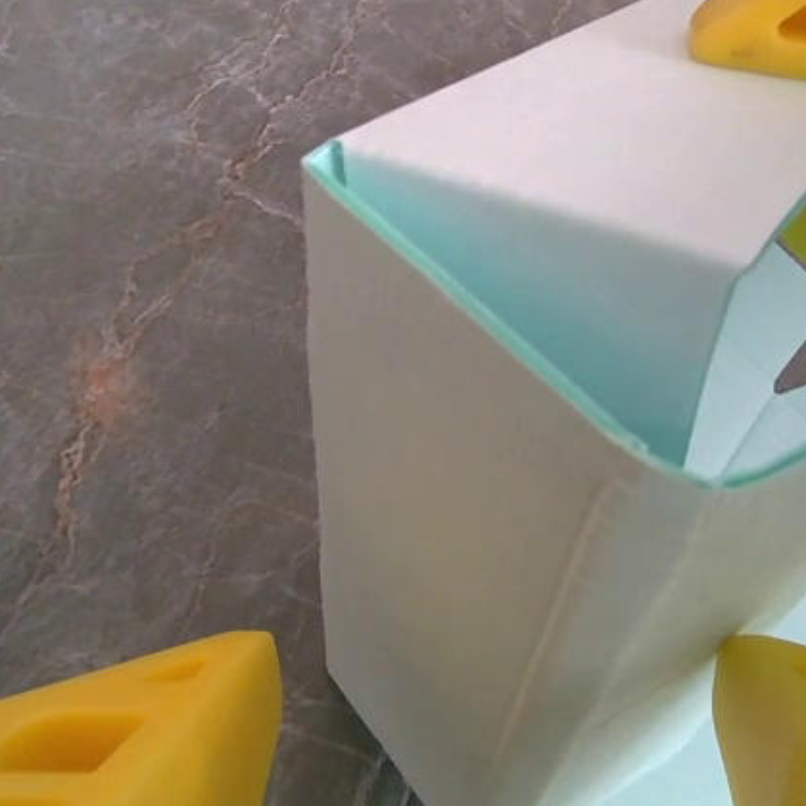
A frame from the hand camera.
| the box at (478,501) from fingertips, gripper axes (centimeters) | left 0; up 3; back 1 |
